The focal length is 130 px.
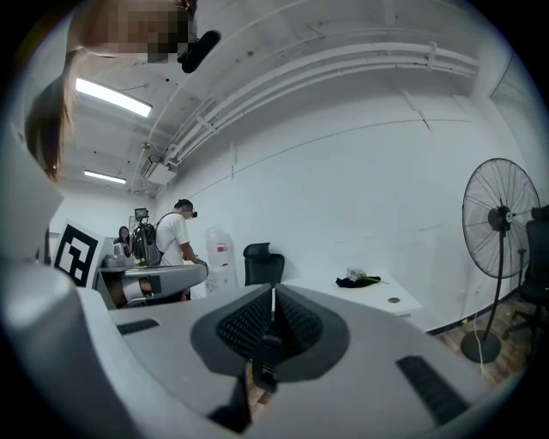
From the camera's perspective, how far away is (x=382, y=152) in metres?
0.91

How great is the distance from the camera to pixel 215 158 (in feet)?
6.53

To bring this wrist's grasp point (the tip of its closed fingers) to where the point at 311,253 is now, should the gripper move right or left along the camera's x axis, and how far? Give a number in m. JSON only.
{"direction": "right", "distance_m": 0.340}

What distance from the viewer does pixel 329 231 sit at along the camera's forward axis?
1072mm

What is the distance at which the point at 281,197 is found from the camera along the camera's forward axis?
132.1cm

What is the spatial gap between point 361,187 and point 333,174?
0.920ft

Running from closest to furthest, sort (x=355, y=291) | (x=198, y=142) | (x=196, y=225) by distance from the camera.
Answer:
(x=355, y=291)
(x=198, y=142)
(x=196, y=225)

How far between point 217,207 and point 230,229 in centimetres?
43.7

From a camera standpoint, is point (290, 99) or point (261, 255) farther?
point (290, 99)

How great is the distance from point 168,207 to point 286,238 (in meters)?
3.29

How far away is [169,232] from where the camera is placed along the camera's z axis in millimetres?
922

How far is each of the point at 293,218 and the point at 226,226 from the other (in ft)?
3.03

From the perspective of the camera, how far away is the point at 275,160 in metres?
1.41

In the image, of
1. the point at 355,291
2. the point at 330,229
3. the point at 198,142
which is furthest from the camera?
the point at 198,142

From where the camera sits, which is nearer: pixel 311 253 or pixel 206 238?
pixel 311 253

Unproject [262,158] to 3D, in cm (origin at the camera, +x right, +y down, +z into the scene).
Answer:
(-16.0, -74.4, 150.9)

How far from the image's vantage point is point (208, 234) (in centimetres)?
149.4

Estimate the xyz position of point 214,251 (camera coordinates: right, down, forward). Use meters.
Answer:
(-0.701, 0.392, 1.399)

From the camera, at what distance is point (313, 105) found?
128.7 cm

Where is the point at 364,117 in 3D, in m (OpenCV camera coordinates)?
(0.956, -1.076, 0.992)

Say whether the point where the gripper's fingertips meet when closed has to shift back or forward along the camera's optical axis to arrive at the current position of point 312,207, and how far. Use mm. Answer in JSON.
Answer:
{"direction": "forward", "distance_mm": 1058}

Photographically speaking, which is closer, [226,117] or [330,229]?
[330,229]

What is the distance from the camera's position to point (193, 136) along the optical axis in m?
1.61

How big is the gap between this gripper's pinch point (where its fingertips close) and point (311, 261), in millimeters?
1114

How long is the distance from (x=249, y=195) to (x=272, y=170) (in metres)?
0.41

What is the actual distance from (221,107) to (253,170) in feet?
2.88

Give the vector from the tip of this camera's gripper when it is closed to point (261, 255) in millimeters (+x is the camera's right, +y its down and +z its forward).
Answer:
(-123, 298, 1081)
